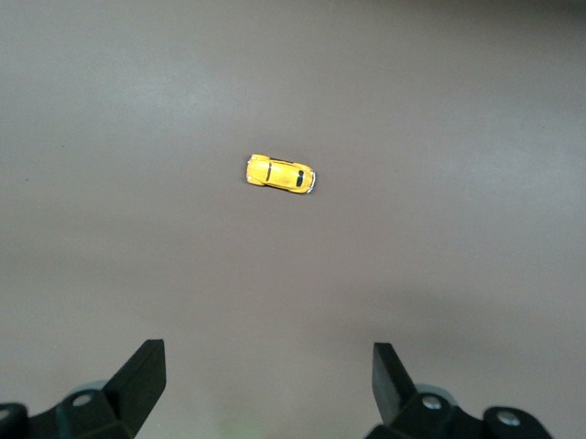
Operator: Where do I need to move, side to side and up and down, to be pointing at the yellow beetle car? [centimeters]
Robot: Adjust 3.1 centimetres left and 9.1 centimetres up.
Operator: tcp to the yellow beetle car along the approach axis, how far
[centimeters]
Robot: Approximately 40.2 centimetres.
